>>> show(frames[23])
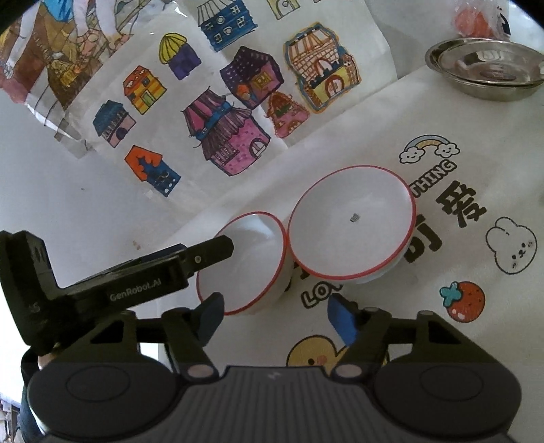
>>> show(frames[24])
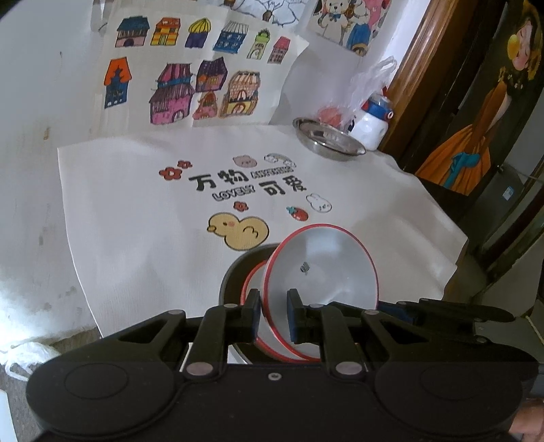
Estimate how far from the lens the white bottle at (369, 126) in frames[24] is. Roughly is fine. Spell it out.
sixty centimetres
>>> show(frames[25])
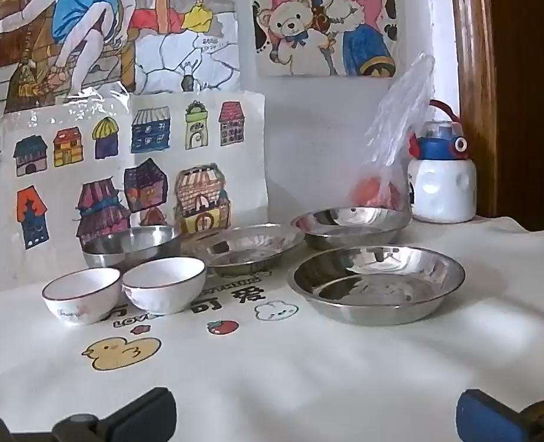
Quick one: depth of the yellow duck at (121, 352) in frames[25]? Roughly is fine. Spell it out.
thirty-five centimetres
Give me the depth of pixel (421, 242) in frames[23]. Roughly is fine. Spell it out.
sixteen centimetres
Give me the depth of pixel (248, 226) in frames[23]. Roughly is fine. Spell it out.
twenty centimetres
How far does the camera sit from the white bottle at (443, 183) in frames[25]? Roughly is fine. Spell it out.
sixty-three centimetres
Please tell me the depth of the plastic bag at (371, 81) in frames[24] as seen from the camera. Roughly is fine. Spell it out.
fifty centimetres
